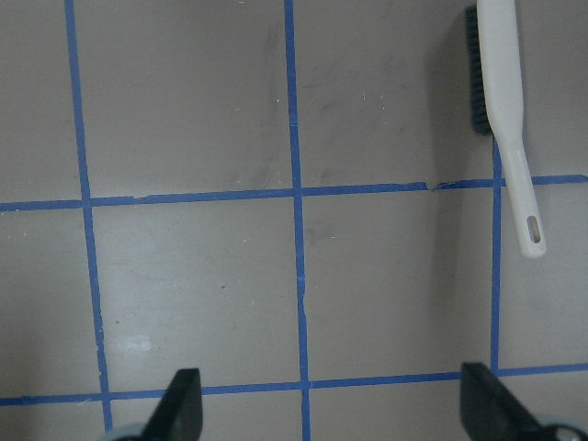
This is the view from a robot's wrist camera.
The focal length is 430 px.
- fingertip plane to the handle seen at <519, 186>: 28.3 centimeters
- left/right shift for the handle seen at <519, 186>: 21.3 centimeters right
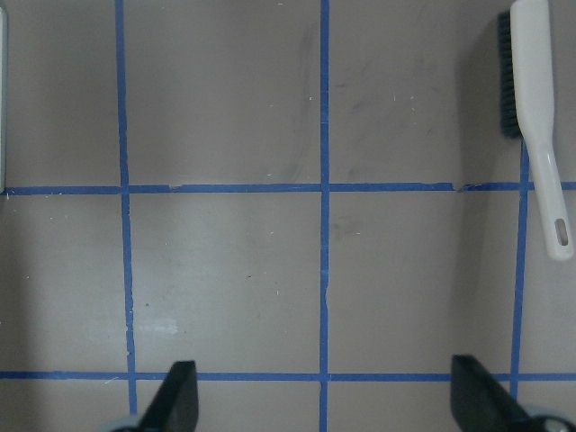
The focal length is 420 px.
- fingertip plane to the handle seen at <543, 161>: 28.7 centimeters
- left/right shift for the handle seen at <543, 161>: 24.9 centimeters right
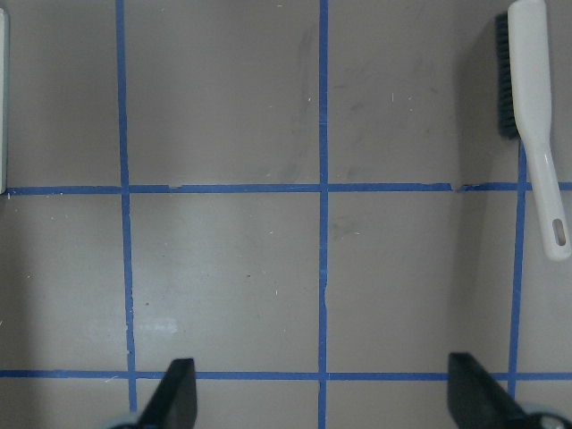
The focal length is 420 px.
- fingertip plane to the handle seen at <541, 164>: 28.5 centimeters
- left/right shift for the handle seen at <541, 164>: 25.0 centimeters right
